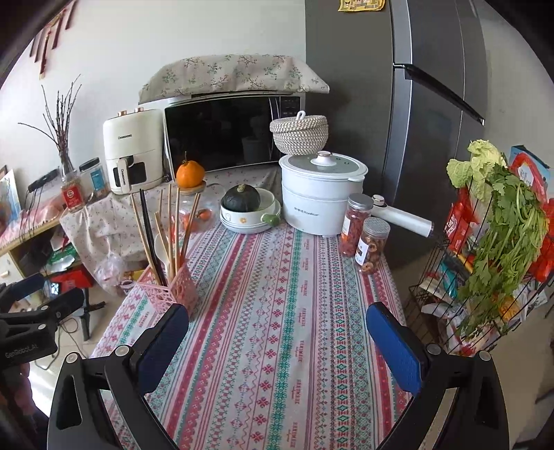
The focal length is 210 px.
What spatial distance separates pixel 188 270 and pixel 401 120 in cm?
65.3

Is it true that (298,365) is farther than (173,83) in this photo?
No

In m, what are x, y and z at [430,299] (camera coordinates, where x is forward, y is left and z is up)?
(0.447, -0.403, -0.150)

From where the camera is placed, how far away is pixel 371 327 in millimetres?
99

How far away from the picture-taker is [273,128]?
524 mm

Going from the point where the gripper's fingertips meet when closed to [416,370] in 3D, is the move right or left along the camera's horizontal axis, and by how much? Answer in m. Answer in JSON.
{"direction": "right", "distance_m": 0.050}

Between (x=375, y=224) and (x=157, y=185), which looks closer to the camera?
(x=375, y=224)

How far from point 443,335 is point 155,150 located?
3.344ft

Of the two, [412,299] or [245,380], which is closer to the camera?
[245,380]

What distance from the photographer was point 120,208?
1.967ft

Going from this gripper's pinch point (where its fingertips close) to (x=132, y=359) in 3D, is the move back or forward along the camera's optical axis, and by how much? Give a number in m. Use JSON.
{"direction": "back", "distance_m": 0.070}

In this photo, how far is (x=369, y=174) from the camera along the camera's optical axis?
65.6 centimetres

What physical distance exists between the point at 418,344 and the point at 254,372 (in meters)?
0.284

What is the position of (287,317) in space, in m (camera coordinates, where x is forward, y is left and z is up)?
(0.370, -0.017, -0.134)

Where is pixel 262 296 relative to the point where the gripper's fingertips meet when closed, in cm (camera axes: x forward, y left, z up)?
(28.0, 3.3, -6.7)

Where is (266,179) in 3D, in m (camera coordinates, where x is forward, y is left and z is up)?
(0.767, 0.045, 0.236)

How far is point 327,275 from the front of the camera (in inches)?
17.82

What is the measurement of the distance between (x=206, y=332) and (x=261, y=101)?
0.649 metres

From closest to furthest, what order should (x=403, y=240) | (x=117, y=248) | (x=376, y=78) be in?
(x=376, y=78)
(x=117, y=248)
(x=403, y=240)

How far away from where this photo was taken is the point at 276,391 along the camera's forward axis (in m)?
0.257

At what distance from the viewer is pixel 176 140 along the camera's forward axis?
54.0cm

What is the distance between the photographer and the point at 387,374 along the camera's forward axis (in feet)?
0.848

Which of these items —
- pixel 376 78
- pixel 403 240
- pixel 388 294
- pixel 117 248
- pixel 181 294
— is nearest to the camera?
pixel 181 294

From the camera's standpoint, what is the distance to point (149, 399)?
220 mm

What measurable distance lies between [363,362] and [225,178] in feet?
2.237

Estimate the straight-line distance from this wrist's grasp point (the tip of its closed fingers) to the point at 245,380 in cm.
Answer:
22.7

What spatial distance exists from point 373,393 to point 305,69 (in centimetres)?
82.8
